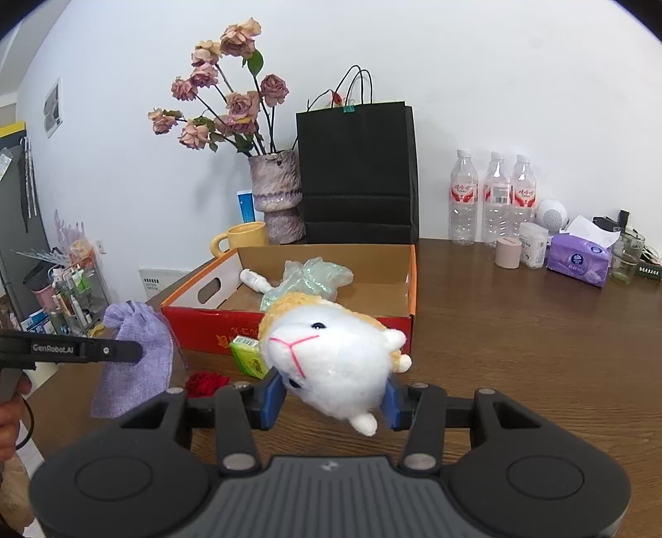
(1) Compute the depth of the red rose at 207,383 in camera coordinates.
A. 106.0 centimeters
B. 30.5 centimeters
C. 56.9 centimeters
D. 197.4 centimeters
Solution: B.
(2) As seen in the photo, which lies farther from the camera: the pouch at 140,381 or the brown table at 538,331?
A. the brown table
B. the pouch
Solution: A.
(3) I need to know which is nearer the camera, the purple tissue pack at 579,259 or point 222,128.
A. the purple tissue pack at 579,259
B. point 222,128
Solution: A.
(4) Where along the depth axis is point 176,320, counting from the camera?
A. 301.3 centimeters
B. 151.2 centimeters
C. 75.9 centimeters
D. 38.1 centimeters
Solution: D.
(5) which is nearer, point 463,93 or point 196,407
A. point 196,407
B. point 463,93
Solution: A.
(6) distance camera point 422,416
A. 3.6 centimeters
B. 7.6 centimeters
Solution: B.
